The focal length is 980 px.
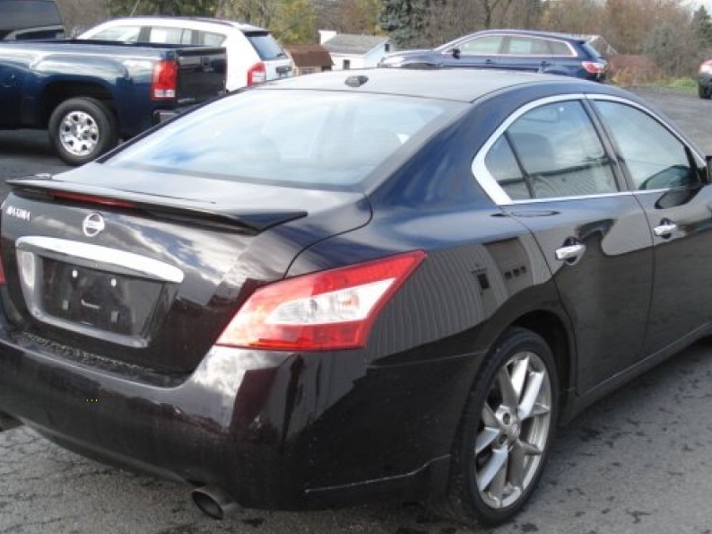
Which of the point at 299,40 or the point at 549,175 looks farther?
the point at 299,40

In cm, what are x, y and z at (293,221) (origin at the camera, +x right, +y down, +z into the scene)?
(-19, -14, 303)

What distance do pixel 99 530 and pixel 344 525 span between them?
860 millimetres

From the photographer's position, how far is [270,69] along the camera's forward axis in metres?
14.7

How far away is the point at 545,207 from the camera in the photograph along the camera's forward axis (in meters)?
3.83

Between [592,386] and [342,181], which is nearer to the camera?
[342,181]

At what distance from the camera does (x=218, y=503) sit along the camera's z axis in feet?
9.73

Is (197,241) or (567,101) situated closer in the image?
(197,241)

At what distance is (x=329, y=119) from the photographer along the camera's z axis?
13.0ft

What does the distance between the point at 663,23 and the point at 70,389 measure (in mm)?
50985

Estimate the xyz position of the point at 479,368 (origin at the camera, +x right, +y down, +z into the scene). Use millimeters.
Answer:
(414, 340, 3290)

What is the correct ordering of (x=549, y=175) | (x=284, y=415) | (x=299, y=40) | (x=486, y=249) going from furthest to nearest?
(x=299, y=40)
(x=549, y=175)
(x=486, y=249)
(x=284, y=415)

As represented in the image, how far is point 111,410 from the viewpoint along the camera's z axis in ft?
9.95

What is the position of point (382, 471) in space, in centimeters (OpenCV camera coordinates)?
(8, 63, 303)

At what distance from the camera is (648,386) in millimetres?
5128

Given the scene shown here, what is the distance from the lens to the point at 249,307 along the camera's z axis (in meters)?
2.89

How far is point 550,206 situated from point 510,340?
67cm

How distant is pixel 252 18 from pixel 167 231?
54.0 metres

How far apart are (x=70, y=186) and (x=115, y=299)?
0.49 meters

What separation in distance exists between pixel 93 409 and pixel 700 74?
30498 millimetres

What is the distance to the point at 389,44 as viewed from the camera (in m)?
39.3

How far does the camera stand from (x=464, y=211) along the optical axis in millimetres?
3458

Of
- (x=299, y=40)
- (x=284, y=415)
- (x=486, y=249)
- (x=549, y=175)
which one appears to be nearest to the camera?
(x=284, y=415)
